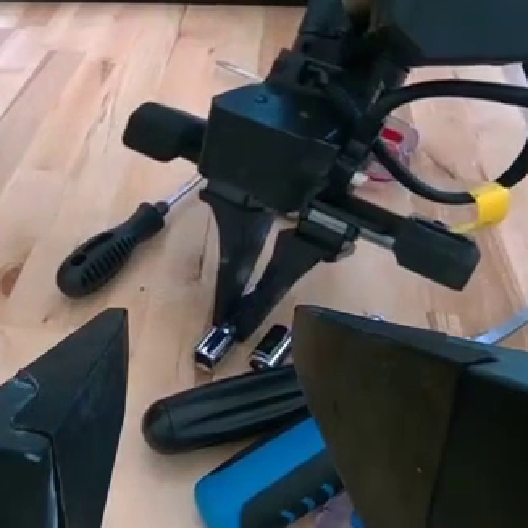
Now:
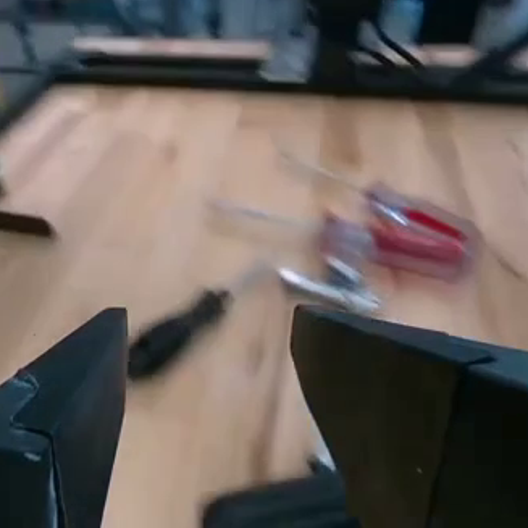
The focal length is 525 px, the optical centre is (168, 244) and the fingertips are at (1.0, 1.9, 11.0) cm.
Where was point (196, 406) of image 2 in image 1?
[139, 319]
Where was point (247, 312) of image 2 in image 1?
[188, 224]
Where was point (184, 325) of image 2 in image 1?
[125, 242]
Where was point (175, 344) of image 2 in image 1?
[117, 262]
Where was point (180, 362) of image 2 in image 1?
[122, 278]
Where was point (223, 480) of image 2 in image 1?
[170, 386]
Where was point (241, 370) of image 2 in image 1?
[183, 281]
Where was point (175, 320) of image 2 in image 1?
[113, 235]
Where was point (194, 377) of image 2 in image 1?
[137, 289]
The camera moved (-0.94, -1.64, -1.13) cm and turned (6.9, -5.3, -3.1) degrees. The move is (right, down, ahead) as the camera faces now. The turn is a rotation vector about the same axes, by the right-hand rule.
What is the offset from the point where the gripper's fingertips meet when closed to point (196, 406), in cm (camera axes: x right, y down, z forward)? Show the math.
In image 1: (139, 319)
Lens distortion: small
Corrected for the turn = (139, 319) rotated by (-6.9, 5.3, 3.1) degrees = (182, 384)
Parallax in y = 384 − 406 = -22 px
Pixels from centre = 384 − 244 = 140 px
Depth = (focal length × move down − pixels from centre × move ahead) ÷ parallax = (525 × (-1.64) − 140 × (-1.13)) ÷ (-22) = (-861 − (-158.2)) ÷ (-22) = -702.8 ÷ (-22) = 31.9 cm
Right of the camera = (x − centre x) × depth ÷ focal length = (196 − 168) × 31.9 ÷ 525 = 1.7 cm
Down from the camera = (y − centre y) × depth ÷ focal length = (406 − 244) × 31.9 ÷ 525 = 9.8 cm
Offset = (right, down, depth) − fingertips = (1.7, 9.8, 31.9) − (1.0, 1.9, 11.0) = (0.7, 7.9, 20.9) cm
Between the fingers? no
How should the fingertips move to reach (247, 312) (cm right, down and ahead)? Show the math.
In image 1: (188, 224)
Lens distortion: small
Corrected for the turn = (188, 224) rotated by (-6.9, 5.3, 3.1) degrees = (236, 290)
Parallax in y = 290 − 312 = -22 px
Pixels from centre = 290 − 244 = 46 px
Depth = (focal length × move down − pixels from centre × move ahead) ÷ parallax = (525 × (-1.64) − 46 × (-1.13)) ÷ (-22) = (-861 − (-51.98)) ÷ (-22) = -809.02 ÷ (-22) = 36.8 cm
Right of the camera = (x − centre x) × depth ÷ focal length = (247 − 168) × 36.8 ÷ 525 = 5.5 cm
Down from the camera = (y − centre y) × depth ÷ focal length = (312 − 244) × 36.8 ÷ 525 = 4.8 cm
Offset = (right, down, depth) − fingertips = (5.5, 4.8, 36.8) − (1.0, 1.9, 11.0) = (4.5, 2.9, 25.8) cm
Between the fingers? no
